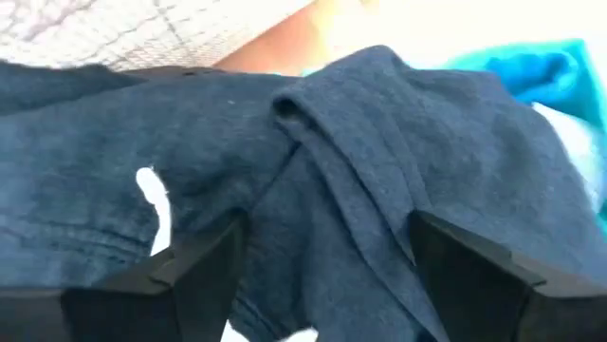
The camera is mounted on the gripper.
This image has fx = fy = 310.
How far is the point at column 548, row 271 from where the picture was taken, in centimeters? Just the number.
6.3

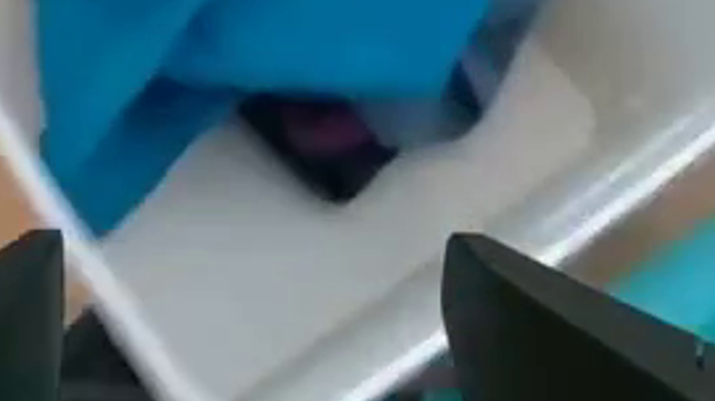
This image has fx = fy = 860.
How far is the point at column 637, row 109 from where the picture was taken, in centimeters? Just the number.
45.8

